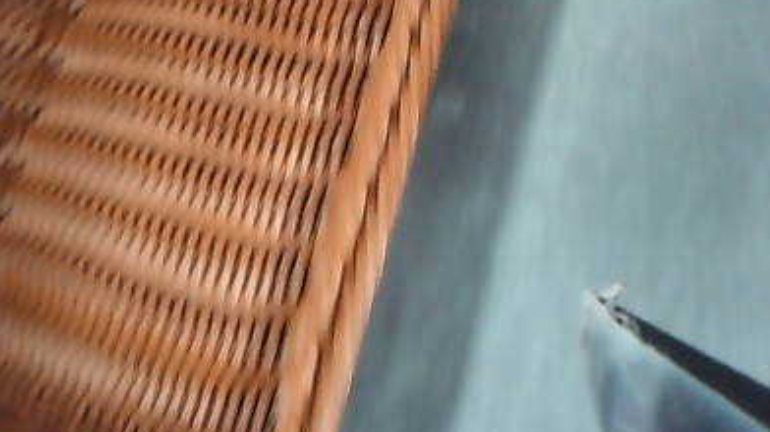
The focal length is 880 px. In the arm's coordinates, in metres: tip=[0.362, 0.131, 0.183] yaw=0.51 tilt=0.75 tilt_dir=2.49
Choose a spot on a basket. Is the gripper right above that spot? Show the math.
Basket: pixel (205, 126)
Spot straight below the gripper: (480, 391)
Error right in the picture ≈ -0.089 m
Error up in the picture ≈ 0.089 m
Picture right, in the arm's axes = (cos(yaw), sin(yaw)) = (cos(0.51), sin(0.51)) = (0.873, 0.488)
Picture up, in the arm's axes = (-sin(yaw), cos(yaw)) = (-0.488, 0.873)
Move = error right × picture right + error up × picture up = -0.089 × (0.873, 0.488) + 0.089 × (-0.488, 0.873) = (-0.121, 0.034) m
Target = tip + move = (0.362, 0.131) + (-0.121, 0.034) = (0.241, 0.165) m
Length of the move = √((-0.121)² + 0.034²) = 0.126 m
Lined up (within 0.02 m)? 0.126 ≥ 0.02, so no
